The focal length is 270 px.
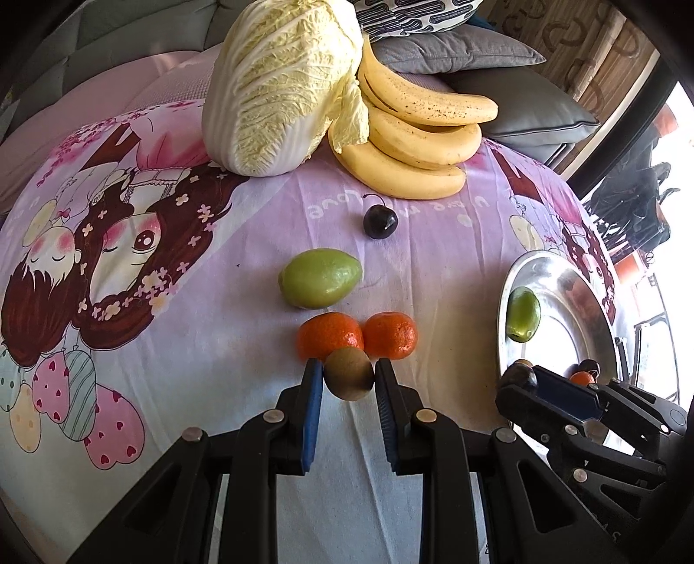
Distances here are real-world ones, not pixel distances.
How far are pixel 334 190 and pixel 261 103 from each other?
106 mm

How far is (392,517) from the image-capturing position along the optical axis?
0.131m

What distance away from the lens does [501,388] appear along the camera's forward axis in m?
0.121

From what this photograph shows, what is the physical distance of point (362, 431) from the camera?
0.509 ft

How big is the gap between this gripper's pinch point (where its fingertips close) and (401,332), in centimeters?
4.7

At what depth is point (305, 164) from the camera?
23.7 centimetres

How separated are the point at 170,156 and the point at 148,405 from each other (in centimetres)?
25.1

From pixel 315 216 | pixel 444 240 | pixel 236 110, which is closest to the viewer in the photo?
pixel 236 110

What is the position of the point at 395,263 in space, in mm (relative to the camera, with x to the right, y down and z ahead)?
(40, -28, 211)

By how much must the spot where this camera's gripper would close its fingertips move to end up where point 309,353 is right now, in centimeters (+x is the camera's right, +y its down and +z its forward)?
(-2.0, -0.4, 1.6)

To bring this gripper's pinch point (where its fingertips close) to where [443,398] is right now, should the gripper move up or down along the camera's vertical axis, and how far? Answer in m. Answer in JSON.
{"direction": "down", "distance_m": 0.037}

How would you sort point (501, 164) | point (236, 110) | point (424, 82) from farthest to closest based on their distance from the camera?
point (424, 82) → point (501, 164) → point (236, 110)

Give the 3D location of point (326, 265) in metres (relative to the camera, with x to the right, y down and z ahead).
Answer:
(-0.012, -0.020, 0.163)

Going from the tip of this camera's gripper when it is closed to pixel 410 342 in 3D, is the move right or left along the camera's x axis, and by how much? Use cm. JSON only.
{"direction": "right", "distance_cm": 4.0}

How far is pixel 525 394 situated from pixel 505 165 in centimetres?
39.5

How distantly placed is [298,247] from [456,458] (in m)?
0.174

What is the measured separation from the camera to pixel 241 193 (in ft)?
0.694

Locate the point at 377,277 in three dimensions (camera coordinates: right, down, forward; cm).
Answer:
(2.4, -1.6, 20.4)

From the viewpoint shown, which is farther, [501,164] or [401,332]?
[501,164]

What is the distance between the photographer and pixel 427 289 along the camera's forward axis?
0.207m

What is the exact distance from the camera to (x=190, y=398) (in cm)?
14.1

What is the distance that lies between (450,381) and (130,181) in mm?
350

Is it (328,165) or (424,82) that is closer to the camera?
(328,165)

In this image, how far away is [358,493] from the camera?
0.136m

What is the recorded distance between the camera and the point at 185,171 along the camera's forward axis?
0.681 feet

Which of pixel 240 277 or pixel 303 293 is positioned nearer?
pixel 303 293

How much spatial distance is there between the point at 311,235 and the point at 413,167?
4.89 inches
